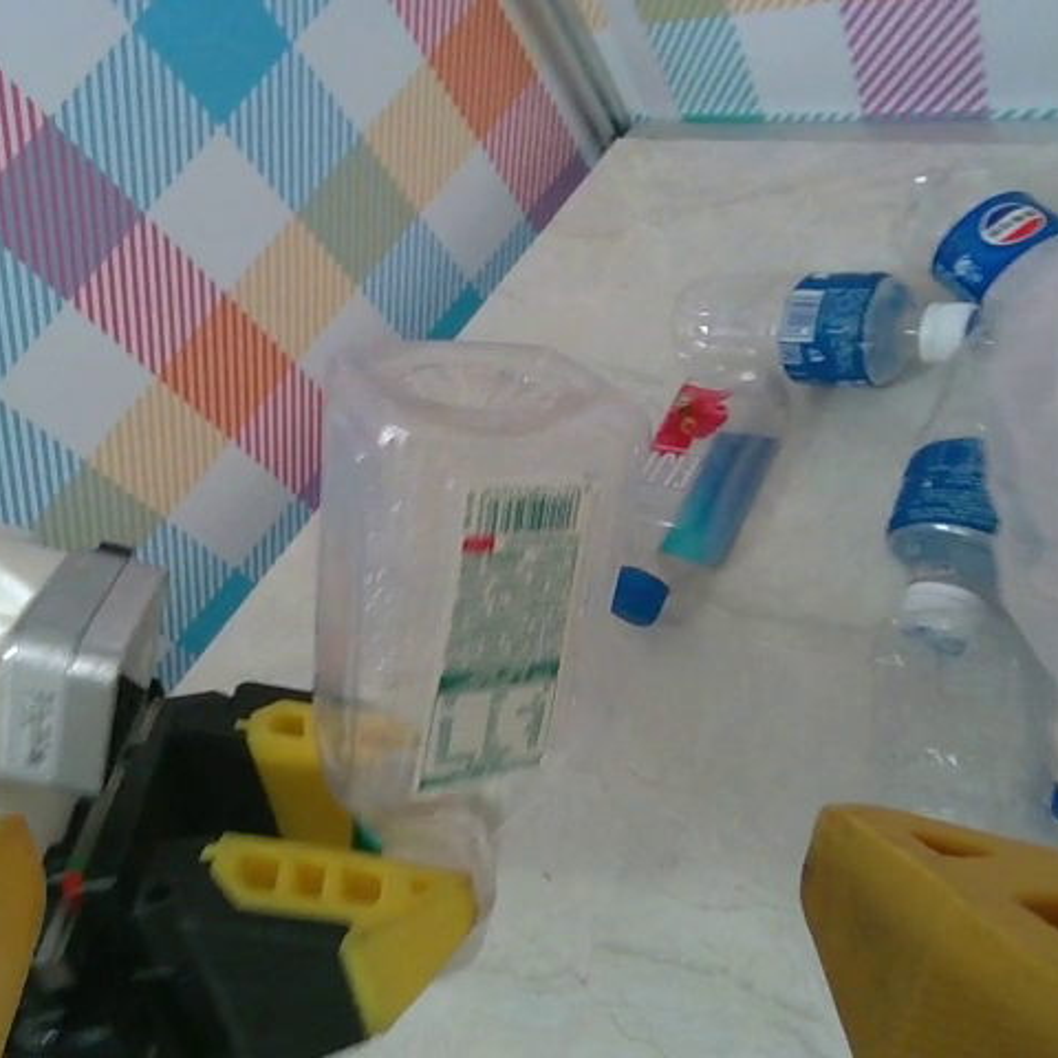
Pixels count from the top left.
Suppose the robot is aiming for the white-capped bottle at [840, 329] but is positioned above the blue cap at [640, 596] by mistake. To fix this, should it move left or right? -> right
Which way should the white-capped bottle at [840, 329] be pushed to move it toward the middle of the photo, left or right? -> left
